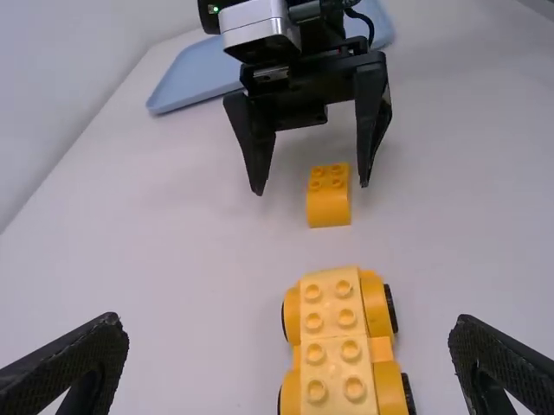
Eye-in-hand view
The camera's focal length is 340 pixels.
Q: Find the true width of the yellow block near (327, 199). Reply in plain English.
A: To grasp the yellow block near (327, 199), the gripper must open about 0.032 m.
Q: Range to the yellow block near (327, 199)? Reply in plain English.
A: The distance from the camera to the yellow block near (327, 199) is 0.248 m.
